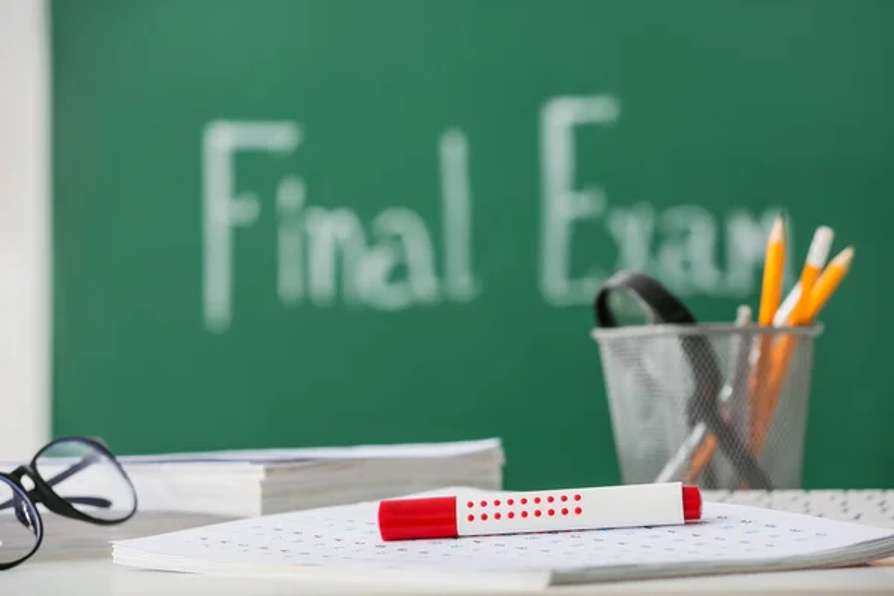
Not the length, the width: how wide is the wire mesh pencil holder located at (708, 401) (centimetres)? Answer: about 8.4 centimetres
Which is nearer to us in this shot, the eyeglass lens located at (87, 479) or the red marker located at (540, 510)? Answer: the red marker
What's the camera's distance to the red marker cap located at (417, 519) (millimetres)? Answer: about 614 millimetres
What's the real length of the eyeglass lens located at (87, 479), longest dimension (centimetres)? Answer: about 4.6 centimetres
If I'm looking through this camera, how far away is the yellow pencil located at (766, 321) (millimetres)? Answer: about 941 millimetres
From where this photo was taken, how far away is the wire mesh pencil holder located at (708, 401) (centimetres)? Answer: about 89.8 centimetres
